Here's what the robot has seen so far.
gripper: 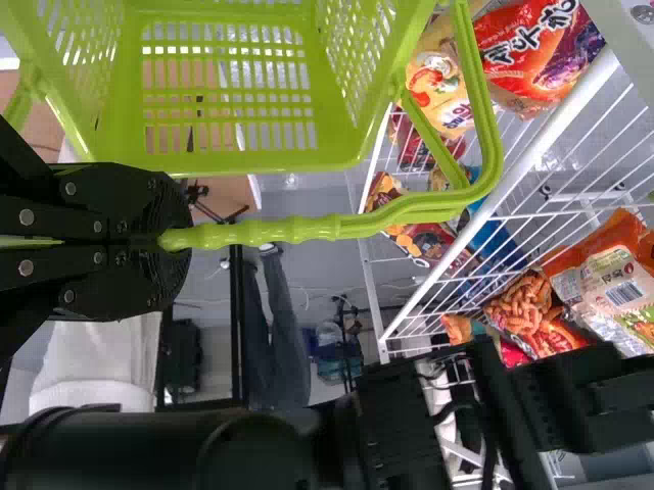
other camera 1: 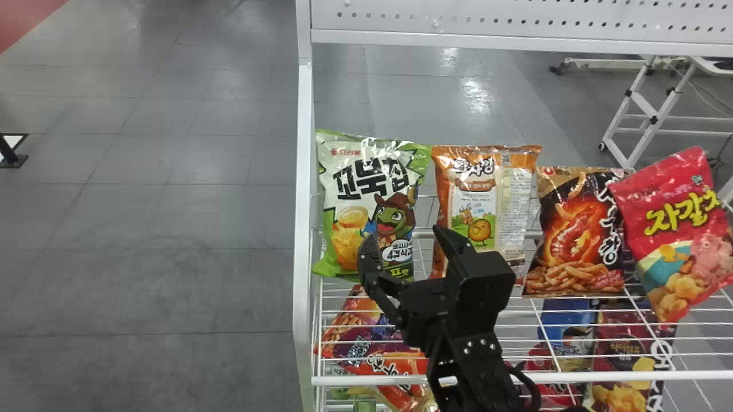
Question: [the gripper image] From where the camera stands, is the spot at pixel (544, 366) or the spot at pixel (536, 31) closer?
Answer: the spot at pixel (544, 366)

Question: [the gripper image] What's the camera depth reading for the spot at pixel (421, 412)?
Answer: 0.242 metres

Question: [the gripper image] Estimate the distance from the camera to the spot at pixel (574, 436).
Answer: 0.223 metres

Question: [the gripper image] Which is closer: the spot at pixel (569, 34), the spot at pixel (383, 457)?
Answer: the spot at pixel (383, 457)

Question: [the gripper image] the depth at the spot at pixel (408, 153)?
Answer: 0.767 metres

